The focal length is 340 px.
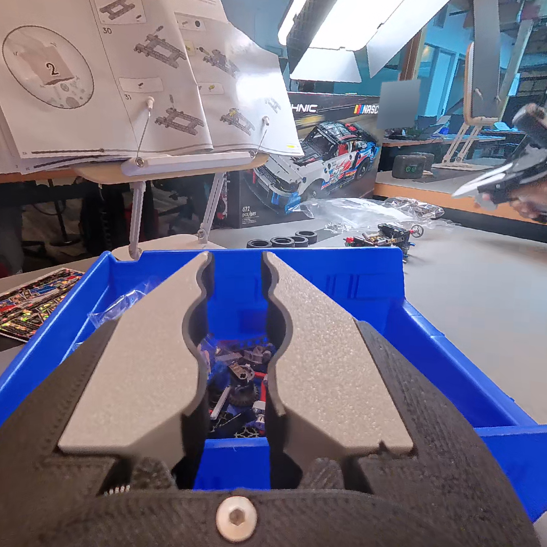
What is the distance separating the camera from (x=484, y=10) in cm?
122.5

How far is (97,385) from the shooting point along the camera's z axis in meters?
0.071

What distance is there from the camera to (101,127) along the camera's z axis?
0.367 metres

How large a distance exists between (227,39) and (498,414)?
1.864 ft

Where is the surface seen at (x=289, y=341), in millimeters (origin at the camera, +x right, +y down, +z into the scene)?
(3, 18, 89)

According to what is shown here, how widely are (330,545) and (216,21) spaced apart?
0.624 metres

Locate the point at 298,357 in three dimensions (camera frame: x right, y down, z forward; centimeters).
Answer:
(0.5, 2.1, 8.4)

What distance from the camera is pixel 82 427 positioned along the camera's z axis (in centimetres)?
6.2

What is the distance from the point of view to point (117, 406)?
2.62 inches

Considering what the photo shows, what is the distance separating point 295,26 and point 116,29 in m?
0.398

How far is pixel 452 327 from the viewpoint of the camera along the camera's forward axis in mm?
414

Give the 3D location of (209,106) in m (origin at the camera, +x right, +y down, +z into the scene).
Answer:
(-0.095, -0.233, 0.480)

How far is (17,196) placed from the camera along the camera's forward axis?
1.335 metres

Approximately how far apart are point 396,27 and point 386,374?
0.835 m

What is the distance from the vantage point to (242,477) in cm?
13.6

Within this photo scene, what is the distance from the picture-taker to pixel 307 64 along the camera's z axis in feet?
2.468
